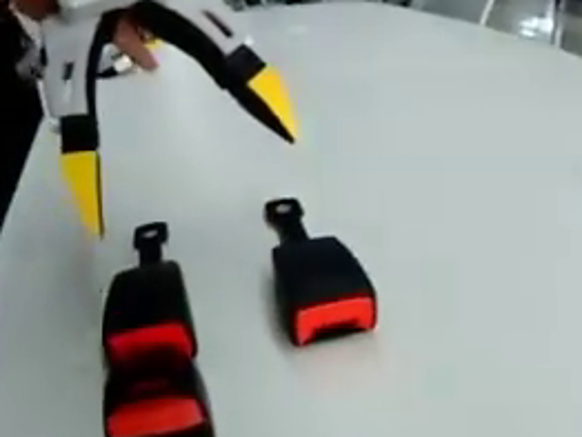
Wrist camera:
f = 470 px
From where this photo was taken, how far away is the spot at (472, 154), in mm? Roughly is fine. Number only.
456
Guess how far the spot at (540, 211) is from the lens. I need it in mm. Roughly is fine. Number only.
358
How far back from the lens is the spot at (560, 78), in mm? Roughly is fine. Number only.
759
